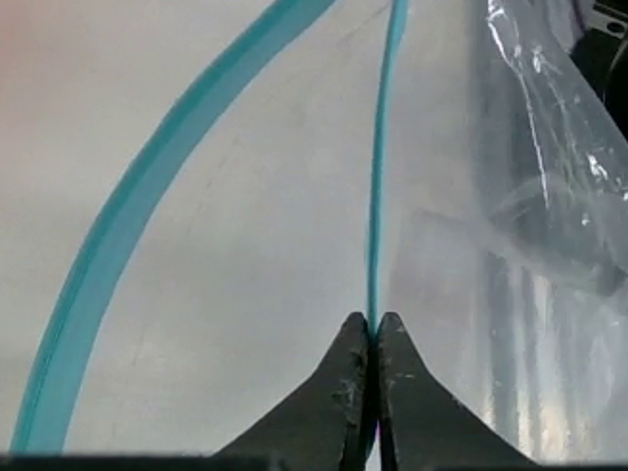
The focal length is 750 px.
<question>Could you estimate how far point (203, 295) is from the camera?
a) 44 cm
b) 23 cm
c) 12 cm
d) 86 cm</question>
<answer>a</answer>
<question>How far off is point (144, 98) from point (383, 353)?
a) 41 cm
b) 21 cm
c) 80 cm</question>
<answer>a</answer>
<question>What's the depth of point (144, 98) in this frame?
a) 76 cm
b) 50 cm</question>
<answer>b</answer>
